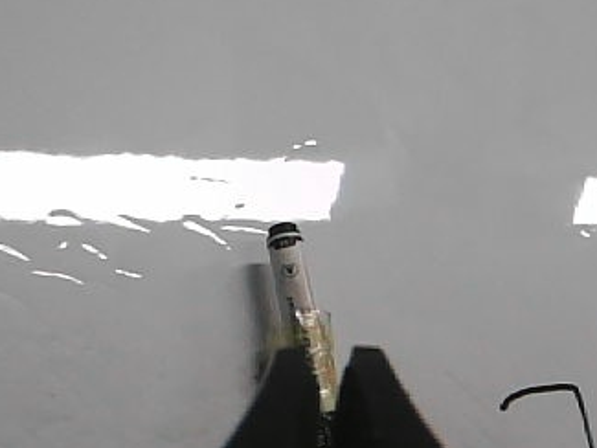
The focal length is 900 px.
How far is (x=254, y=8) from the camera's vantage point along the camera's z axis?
45.5 centimetres

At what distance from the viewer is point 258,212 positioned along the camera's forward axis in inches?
16.04

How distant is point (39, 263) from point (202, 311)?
68mm

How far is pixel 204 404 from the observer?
1.193 ft

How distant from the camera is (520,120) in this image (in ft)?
1.622

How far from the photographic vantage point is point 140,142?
39.8 centimetres

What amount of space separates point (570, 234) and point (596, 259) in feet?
0.061

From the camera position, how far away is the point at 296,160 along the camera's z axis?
427mm

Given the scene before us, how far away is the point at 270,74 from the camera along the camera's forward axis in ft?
1.449

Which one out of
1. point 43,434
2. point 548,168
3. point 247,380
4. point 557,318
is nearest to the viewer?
point 43,434

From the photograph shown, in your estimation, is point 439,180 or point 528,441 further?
point 439,180

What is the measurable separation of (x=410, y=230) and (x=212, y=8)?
0.147 meters

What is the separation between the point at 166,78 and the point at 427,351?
17.3cm

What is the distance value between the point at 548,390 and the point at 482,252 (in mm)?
71

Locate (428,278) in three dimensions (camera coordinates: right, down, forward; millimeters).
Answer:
(62, 26, 429)

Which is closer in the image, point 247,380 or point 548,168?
point 247,380

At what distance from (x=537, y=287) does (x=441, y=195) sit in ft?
0.214

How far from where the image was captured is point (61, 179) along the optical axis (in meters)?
0.376

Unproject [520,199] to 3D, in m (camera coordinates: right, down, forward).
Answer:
(0.116, -0.013, 0.470)

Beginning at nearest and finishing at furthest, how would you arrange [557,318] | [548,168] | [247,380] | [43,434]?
[43,434], [247,380], [557,318], [548,168]

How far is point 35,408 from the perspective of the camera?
33.8 cm

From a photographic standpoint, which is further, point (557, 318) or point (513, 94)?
point (513, 94)

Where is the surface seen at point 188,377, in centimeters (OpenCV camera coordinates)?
(-4.3, 6.0, 36.5)
